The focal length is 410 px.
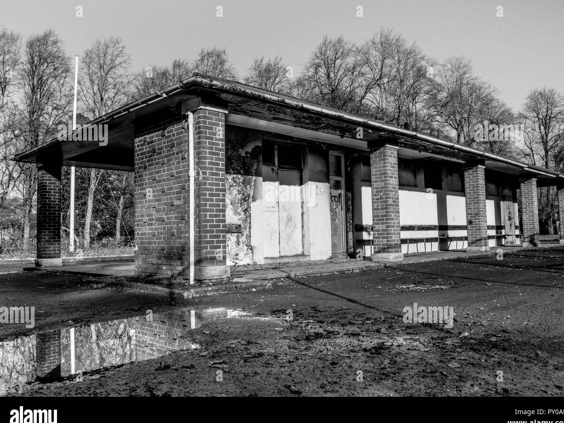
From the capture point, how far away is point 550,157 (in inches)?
1541

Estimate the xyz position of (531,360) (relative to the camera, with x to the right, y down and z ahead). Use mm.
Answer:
(1886, 1121, 3044)

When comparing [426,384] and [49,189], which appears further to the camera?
[49,189]

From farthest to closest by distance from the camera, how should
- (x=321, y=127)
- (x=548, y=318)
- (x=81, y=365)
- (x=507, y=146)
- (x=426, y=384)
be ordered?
(x=507, y=146), (x=321, y=127), (x=548, y=318), (x=81, y=365), (x=426, y=384)

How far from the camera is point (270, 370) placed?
290 centimetres

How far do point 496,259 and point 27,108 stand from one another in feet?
84.3

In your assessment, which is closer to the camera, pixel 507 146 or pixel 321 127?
pixel 321 127

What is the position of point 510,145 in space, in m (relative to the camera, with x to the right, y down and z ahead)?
(21.48, -6.18, 38.11)

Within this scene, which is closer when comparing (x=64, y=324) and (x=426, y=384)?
(x=426, y=384)

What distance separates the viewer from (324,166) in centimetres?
1280

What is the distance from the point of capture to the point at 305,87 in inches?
1296

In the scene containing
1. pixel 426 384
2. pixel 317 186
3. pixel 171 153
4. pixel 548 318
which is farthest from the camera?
pixel 317 186

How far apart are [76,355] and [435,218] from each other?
15.4 m

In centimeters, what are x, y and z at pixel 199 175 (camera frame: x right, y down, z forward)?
(-146, -64, 728)

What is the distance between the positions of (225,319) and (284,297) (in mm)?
1763

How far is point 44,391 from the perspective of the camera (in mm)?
2573

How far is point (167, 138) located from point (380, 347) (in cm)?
619

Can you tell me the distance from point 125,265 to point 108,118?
16.0ft

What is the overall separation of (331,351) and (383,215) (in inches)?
338

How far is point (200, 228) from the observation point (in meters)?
7.19

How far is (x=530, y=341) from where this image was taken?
3.59 metres

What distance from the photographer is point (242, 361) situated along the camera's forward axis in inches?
124

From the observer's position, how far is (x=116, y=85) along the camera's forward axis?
2808cm
